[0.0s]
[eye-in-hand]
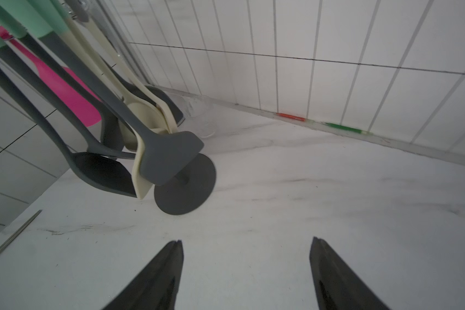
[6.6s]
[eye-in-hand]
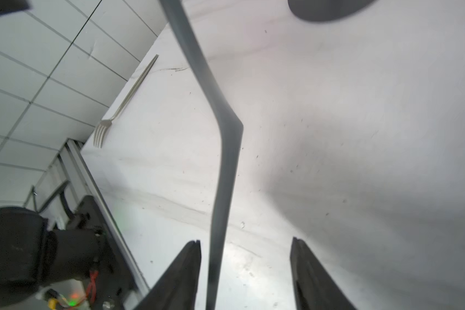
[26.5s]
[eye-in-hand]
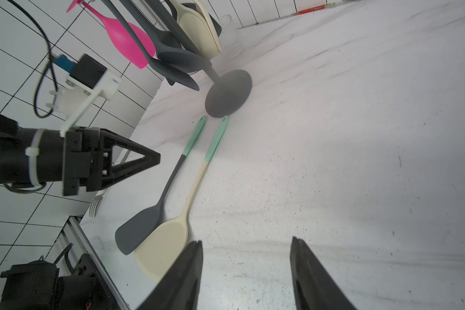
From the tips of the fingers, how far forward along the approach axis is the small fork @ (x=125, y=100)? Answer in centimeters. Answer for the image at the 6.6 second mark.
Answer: 33.8 cm
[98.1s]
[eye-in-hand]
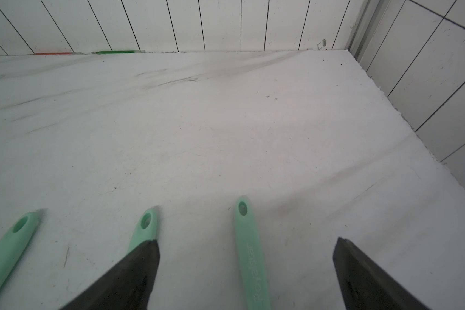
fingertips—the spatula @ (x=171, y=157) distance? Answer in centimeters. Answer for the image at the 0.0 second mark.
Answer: 19.9 cm
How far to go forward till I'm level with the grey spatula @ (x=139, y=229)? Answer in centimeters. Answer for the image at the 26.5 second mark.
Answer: 20.8 cm
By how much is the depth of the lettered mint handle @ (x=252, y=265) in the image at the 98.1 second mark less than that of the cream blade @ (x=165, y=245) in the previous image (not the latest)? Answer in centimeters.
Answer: 21.9 cm
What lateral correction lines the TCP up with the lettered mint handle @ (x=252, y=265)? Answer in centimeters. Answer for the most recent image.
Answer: right by 0.5 cm
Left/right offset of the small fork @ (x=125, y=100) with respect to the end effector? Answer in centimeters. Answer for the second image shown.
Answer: left by 26.6 cm
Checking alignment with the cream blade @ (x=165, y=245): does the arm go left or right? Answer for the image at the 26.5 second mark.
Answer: left
